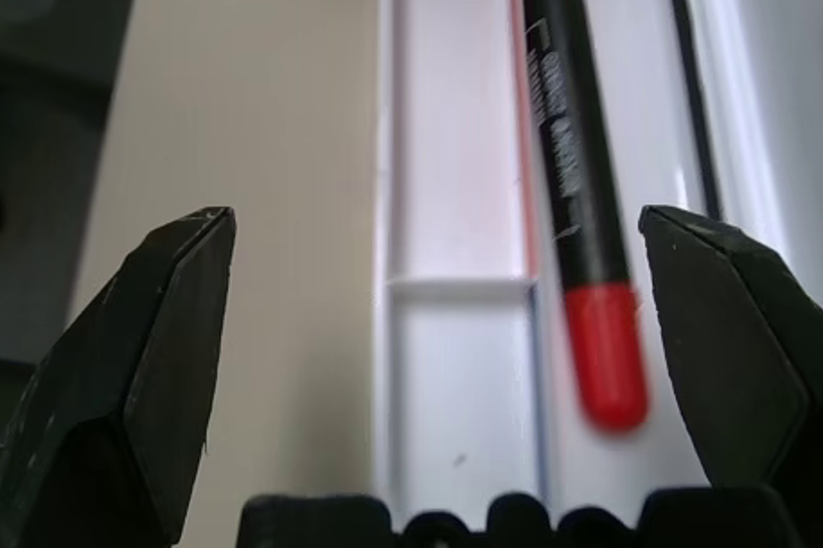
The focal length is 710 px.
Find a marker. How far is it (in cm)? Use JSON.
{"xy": [559, 47], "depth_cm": 18.7}
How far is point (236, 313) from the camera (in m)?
0.178
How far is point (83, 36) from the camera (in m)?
0.382
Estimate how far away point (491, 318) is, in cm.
17.4
